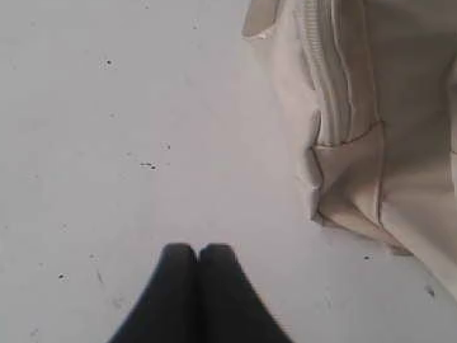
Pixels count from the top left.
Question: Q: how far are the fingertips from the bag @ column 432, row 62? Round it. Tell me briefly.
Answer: That's about 13 cm.

